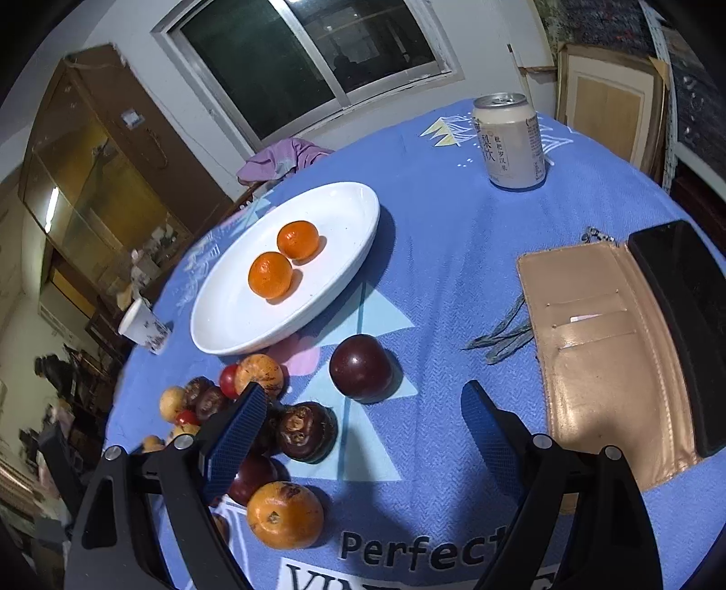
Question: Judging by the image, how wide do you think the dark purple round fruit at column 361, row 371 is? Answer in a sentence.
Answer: The real-world width of the dark purple round fruit at column 361, row 371 is close to 3.5 centimeters.

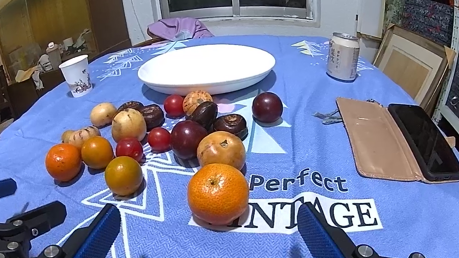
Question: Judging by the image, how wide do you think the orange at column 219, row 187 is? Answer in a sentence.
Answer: The real-world width of the orange at column 219, row 187 is close to 4.4 centimeters.

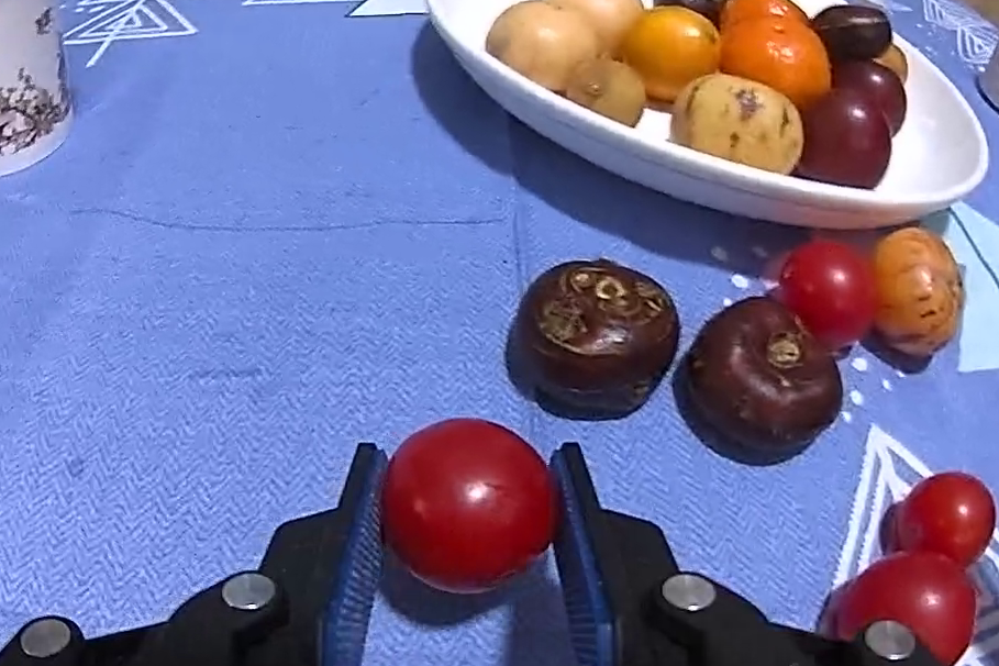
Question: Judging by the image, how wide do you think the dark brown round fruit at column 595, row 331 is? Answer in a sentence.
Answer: The real-world width of the dark brown round fruit at column 595, row 331 is close to 3.9 centimeters.

